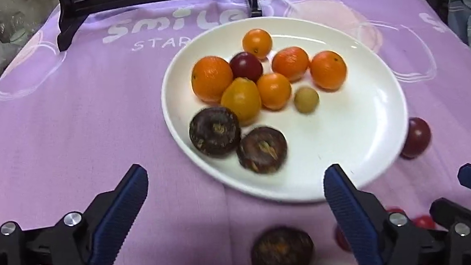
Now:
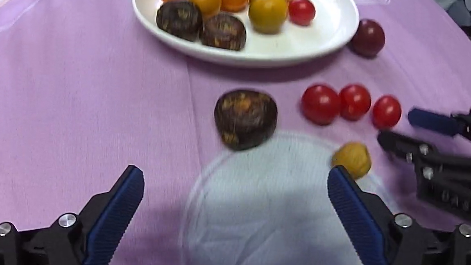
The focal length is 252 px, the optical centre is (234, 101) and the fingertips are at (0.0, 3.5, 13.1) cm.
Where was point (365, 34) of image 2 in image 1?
[413, 136]
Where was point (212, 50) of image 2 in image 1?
[250, 175]
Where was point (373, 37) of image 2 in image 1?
[420, 139]
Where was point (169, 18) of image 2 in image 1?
[203, 135]
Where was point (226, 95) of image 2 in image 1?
[264, 236]
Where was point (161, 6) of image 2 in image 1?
[195, 117]
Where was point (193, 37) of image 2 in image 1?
[230, 154]
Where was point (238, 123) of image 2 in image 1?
out of view
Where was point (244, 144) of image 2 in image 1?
out of view
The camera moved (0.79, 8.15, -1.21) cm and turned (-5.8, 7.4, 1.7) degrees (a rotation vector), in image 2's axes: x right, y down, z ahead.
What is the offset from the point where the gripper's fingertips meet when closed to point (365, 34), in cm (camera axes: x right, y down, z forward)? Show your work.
In image 1: (413, 136)
Lens distortion: too large to triangulate
Depth by eye: about 23.4 cm
Right of the camera: about 13.8 cm
Down from the camera: about -7.1 cm
Offset = (right, down, depth) - fingertips = (13.8, -7.1, 23.4) - (0.0, 3.5, 13.1) = (13.8, -10.6, 10.3) cm
Is that point where the fingertips would close? no
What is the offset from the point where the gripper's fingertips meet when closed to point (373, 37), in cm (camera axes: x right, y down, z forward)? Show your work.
In image 1: (420, 139)
Lens distortion: too large to triangulate
Depth by eye: about 23.2 cm
Right of the camera: about 14.7 cm
Down from the camera: about -6.8 cm
Offset = (right, down, depth) - fingertips = (14.7, -6.8, 23.2) - (0.0, 3.5, 13.1) = (14.7, -10.3, 10.1) cm
Is that point where the fingertips would close? no
